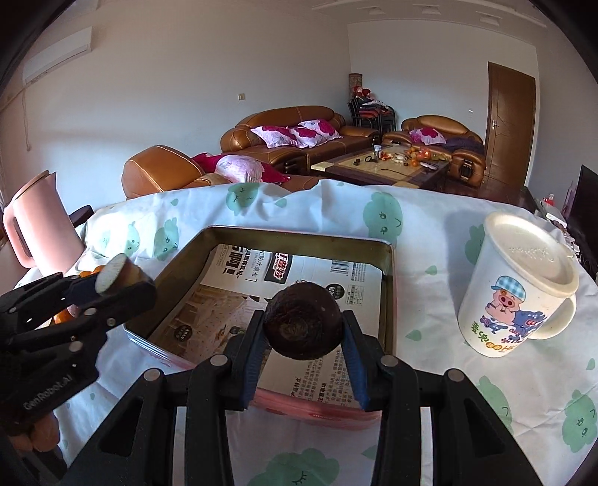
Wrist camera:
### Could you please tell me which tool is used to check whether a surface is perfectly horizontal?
A spirit level

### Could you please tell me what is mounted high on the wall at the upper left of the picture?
It is a white air conditioner.

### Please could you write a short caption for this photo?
Robot gripper working at a living room table

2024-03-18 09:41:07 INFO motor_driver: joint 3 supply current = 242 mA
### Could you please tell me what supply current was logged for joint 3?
The logged supply current for joint 3 was 242 mA.

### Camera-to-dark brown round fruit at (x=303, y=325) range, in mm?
About 103 mm.

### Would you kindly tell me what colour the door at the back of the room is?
The door is brown.

